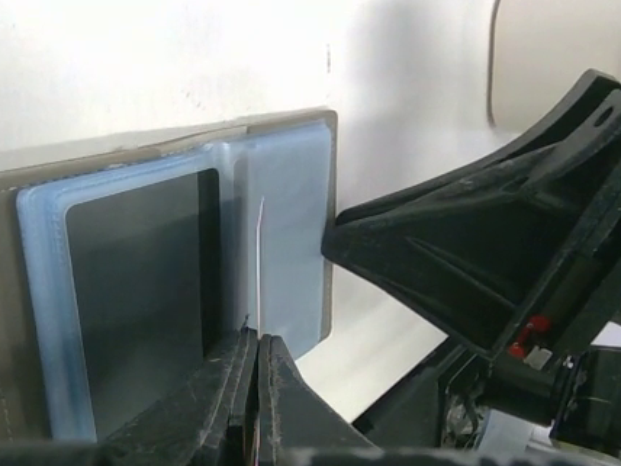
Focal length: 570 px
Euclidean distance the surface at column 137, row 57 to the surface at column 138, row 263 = 56mm.
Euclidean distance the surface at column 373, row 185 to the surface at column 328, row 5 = 87mm.
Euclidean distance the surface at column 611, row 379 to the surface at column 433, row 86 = 262mm.
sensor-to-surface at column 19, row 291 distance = 129mm.
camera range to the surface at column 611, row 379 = 416mm.
